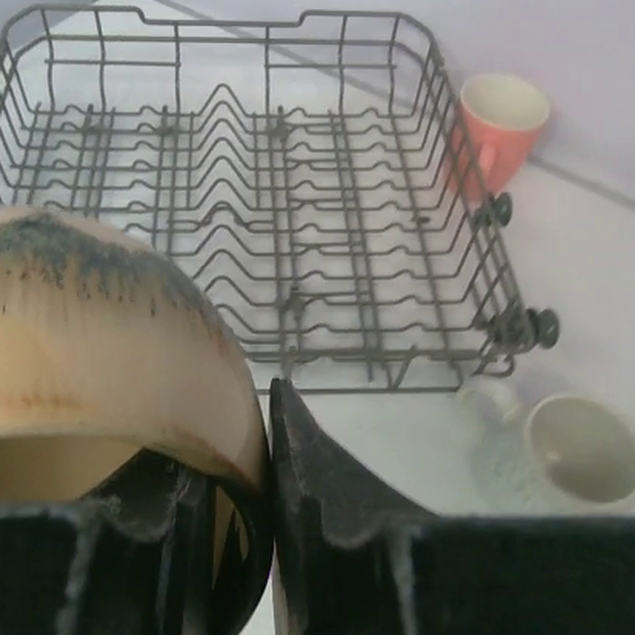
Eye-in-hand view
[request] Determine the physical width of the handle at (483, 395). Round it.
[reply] Around 4 cm.
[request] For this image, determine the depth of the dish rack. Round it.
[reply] Around 64 cm.
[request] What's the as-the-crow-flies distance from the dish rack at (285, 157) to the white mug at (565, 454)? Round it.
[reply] Around 39 cm.
